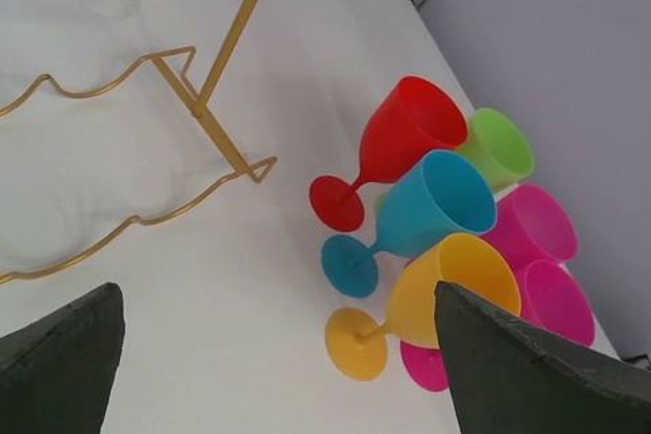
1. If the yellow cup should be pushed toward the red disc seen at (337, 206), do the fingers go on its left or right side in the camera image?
Right
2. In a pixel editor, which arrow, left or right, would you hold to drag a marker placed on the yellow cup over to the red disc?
Left
